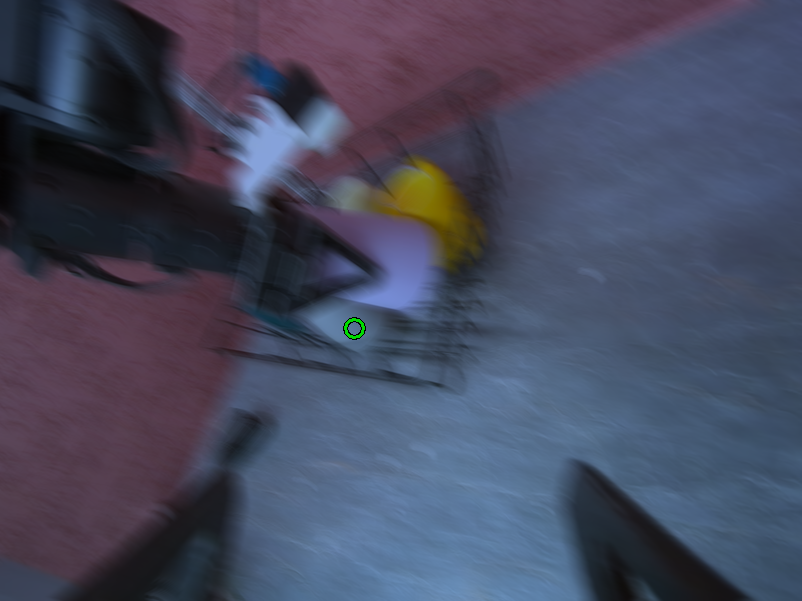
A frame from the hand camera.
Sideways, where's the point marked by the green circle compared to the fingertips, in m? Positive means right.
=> -0.054
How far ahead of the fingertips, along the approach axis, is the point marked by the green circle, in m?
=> 0.281
